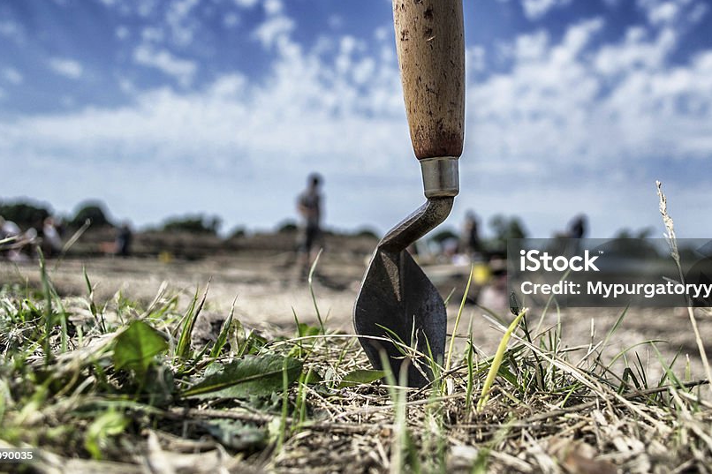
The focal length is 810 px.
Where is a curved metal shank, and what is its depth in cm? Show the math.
Position in the image: (417, 224)
Endpoints: (379, 249), (452, 199)
Apparent span = sqrt((452 - 379)**2 + (249 - 199)**2) = 88 px
Physical span ~ 4.6 cm
Depth = focal length * physical span / apparent span = 810 * 4.6 / 88 = 42.3 cm
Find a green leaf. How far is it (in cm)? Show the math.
Position in the image: (247, 377)
Endpoints: (183, 393), (302, 365)
Apparent span = sqrt((302 - 183)**2 + (393 - 365)**2) = 122 px
Physical span ~ 5.1 cm
Depth = focal length * physical span / apparent span = 810 * 5.1 / 122 = 33.9 cm
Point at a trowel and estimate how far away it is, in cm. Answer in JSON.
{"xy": [435, 144], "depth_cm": 40.2}
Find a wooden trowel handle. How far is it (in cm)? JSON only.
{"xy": [430, 39], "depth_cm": 39.5}
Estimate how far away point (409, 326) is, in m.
0.426
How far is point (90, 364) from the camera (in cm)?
31.4
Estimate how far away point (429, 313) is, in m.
0.432
